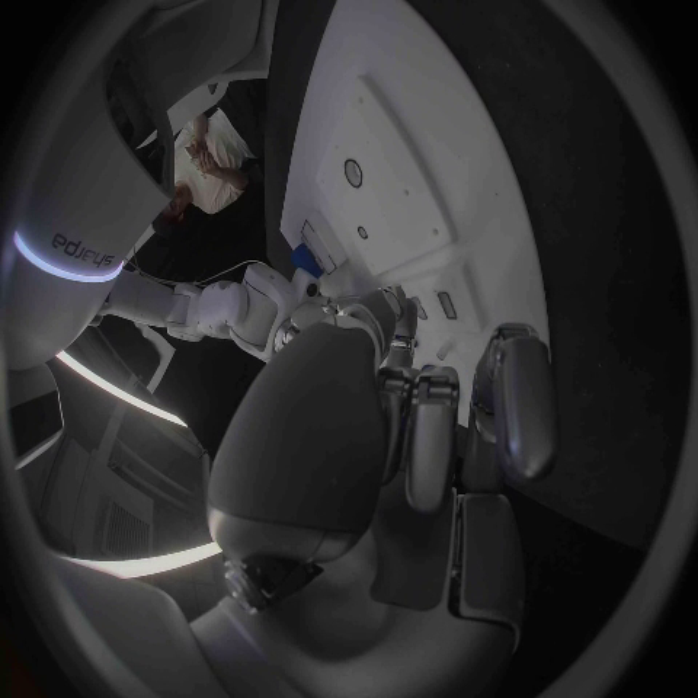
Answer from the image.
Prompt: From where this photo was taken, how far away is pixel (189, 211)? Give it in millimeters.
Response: about 1001 mm

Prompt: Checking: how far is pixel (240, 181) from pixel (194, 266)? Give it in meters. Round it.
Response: about 0.59 m

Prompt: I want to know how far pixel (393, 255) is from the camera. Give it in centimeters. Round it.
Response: about 17 cm

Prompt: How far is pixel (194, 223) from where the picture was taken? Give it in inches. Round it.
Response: about 41 in

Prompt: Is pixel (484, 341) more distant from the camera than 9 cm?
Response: yes

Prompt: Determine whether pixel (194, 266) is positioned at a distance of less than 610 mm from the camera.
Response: no

